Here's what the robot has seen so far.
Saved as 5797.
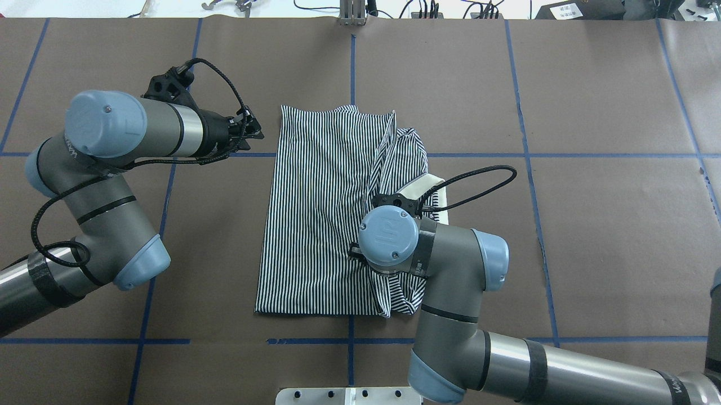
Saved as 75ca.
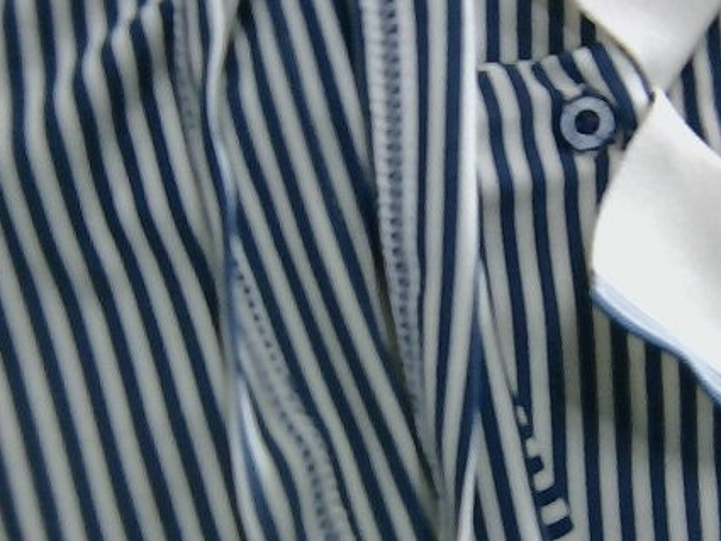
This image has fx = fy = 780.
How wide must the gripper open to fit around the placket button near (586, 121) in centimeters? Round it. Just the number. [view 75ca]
1
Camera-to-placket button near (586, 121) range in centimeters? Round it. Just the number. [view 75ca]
15
